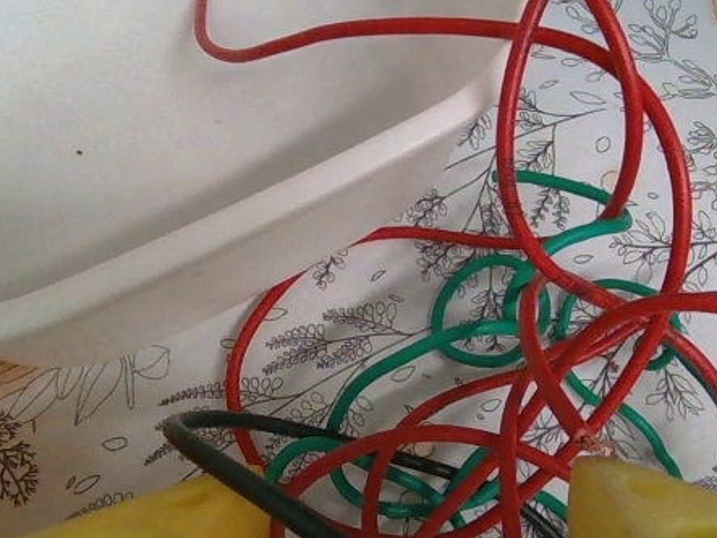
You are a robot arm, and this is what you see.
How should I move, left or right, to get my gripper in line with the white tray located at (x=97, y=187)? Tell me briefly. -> Confirmed: left.
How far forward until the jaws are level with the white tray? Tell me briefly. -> I'd say 9.1cm.
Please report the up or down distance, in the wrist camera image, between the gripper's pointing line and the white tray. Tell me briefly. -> Estimate: 1.6cm up.
